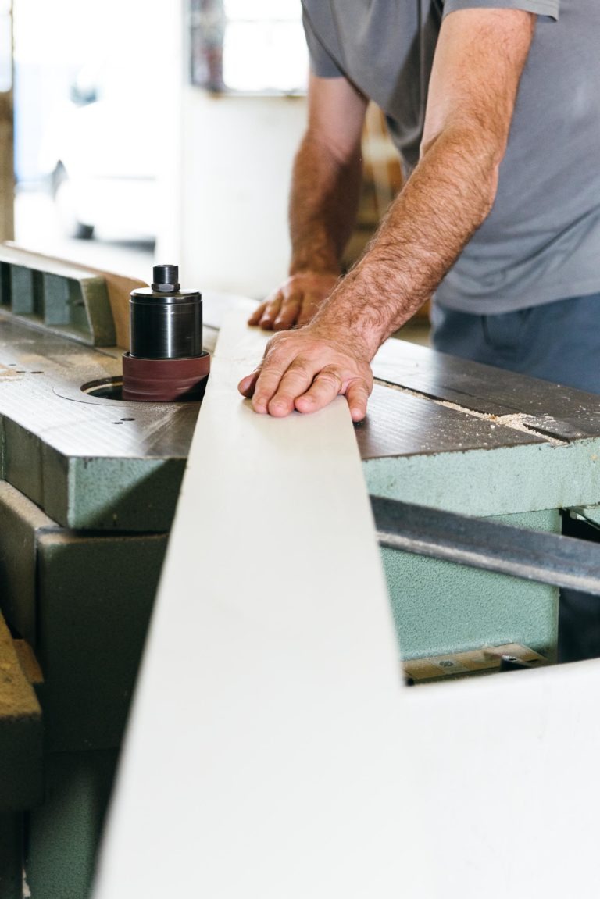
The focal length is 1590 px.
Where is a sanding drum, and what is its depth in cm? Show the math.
Position in the image: (165, 343)
Endpoints: (162, 402), (166, 265)
Size in pixels = sqrt((166 - 162)^2 + (402 - 265)^2) = 137 px
True size ≈ 19.0 cm
Depth = focal length * true size / size in pixels = 1590 * 19.0 / 137 = 220.5 cm
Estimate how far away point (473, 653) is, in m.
2.101
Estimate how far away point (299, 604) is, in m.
1.487
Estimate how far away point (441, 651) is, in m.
2.089
